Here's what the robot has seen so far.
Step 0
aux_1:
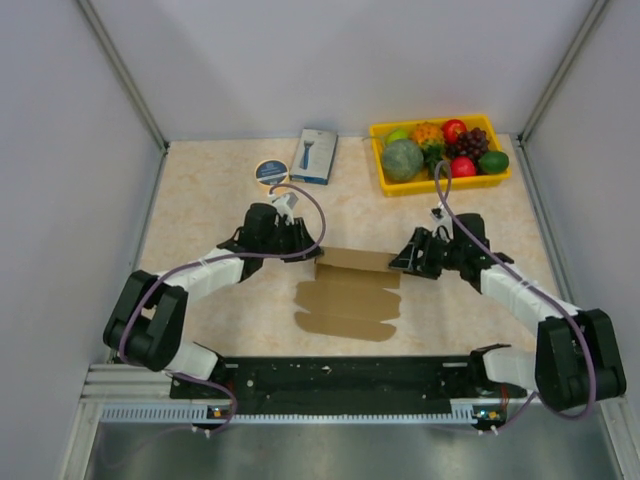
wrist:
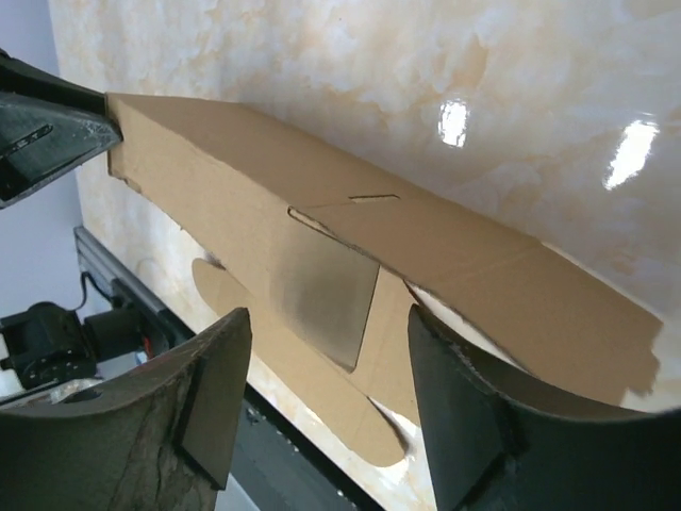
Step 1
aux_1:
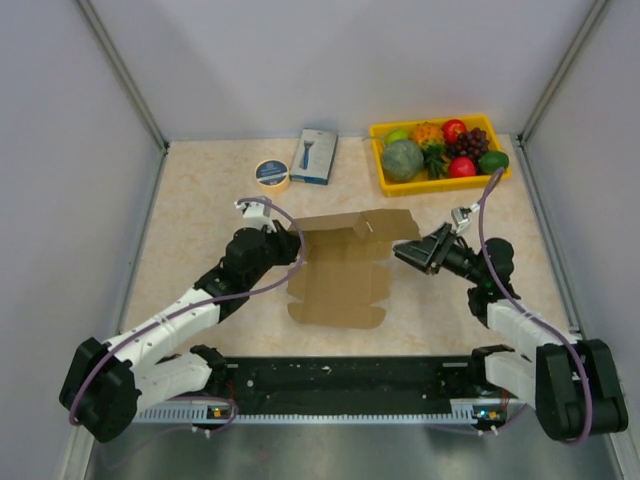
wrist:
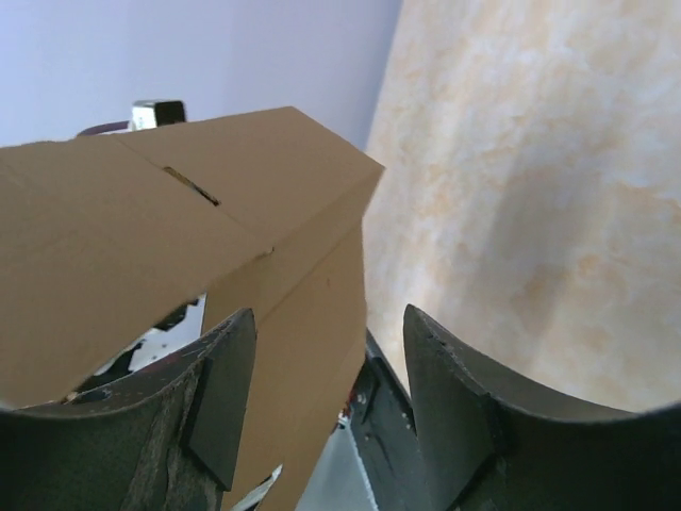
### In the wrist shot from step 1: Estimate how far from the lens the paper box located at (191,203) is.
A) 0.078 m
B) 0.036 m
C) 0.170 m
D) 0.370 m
C) 0.170 m

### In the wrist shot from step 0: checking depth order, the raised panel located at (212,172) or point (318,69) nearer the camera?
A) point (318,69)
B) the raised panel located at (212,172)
B) the raised panel located at (212,172)

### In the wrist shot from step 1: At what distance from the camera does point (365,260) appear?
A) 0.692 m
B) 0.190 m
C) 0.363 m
A) 0.692 m

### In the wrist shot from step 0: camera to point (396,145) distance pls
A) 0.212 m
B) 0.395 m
A) 0.212 m

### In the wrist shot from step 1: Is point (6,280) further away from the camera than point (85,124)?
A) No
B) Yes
A) No

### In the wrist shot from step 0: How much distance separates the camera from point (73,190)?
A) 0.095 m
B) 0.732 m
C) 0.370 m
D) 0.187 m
B) 0.732 m

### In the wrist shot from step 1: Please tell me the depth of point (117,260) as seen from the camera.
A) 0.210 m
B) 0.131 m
B) 0.131 m

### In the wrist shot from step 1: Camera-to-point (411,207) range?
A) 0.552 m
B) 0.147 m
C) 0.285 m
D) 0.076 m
A) 0.552 m

